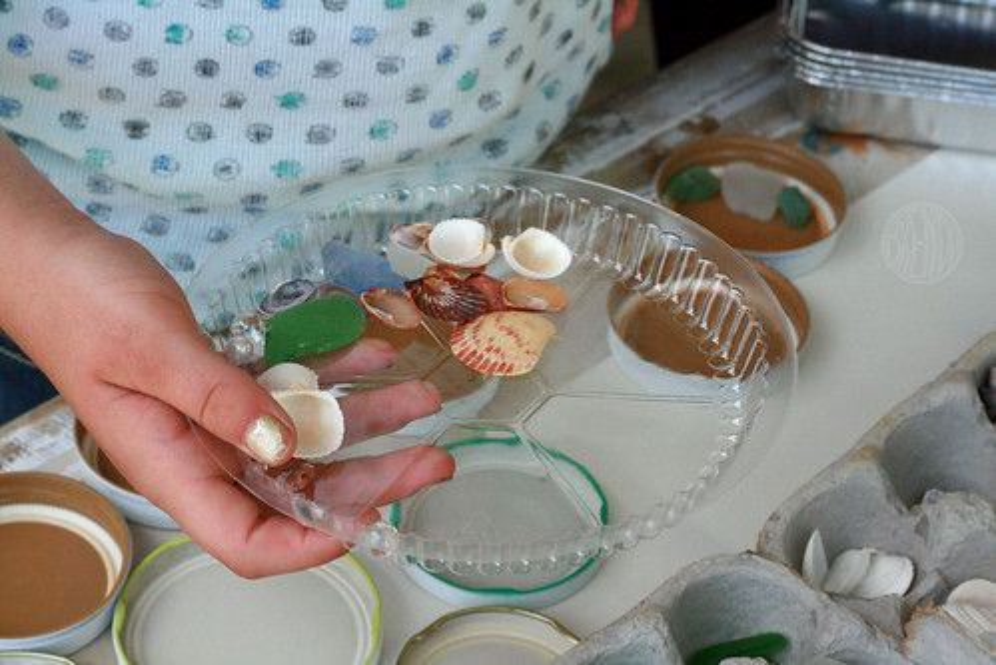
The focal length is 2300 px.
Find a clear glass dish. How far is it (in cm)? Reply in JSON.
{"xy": [543, 408], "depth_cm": 76.9}
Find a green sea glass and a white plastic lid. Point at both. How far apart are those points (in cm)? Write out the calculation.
Green sea glass: at (314, 328), depth: about 75.2 cm
White plastic lid: at (244, 614), depth: about 74.8 cm
Gap in the image plane: about 9.5 cm
Depth gap = 75.2 - 74.8 = 0.4 cm
Total distance = sqrt(gap in the image plane^2 + depth gap^2) = sqrt(9.5^2 + 0.4^2) = 9.5 cm
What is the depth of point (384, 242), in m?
0.805
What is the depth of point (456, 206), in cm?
82.2
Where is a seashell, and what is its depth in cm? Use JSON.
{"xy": [501, 342], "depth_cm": 76.0}
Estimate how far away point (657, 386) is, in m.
0.788
